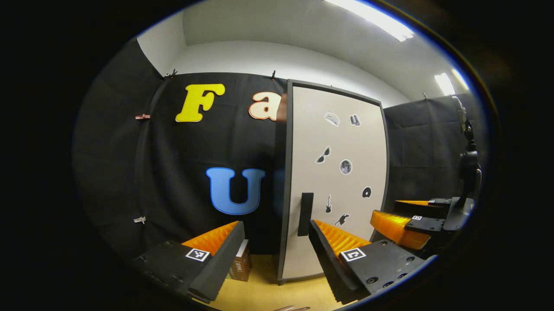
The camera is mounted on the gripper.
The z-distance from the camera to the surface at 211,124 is 69.6 centimeters.
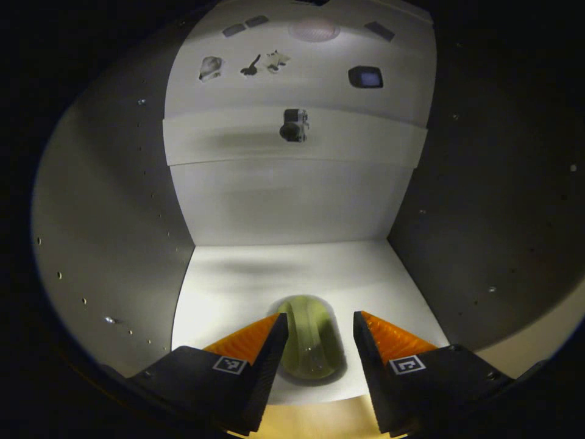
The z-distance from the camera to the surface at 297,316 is 17.6 centimeters.
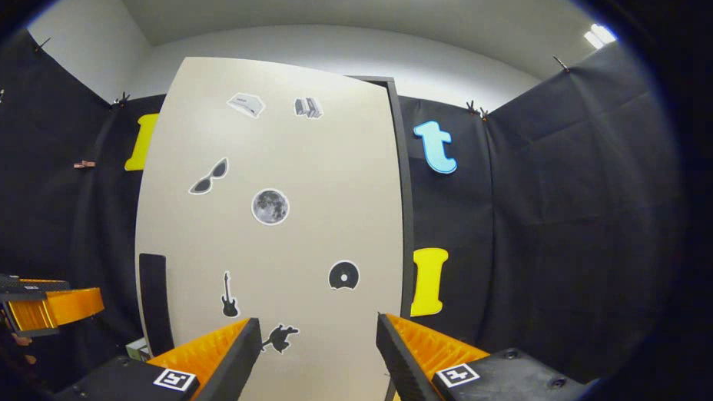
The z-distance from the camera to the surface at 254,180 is 29.2 centimeters.
